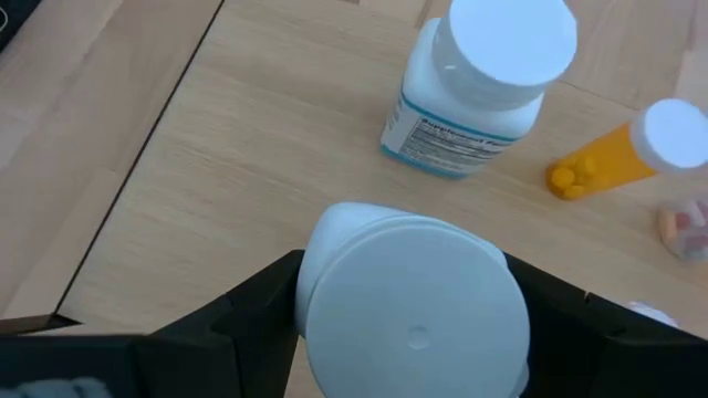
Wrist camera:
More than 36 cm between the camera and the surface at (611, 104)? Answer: no
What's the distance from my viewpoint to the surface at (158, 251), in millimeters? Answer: 160 mm
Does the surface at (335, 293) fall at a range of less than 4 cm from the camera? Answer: no
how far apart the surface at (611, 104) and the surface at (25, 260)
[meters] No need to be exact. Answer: 0.34 m
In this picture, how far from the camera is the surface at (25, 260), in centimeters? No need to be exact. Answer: 20 cm
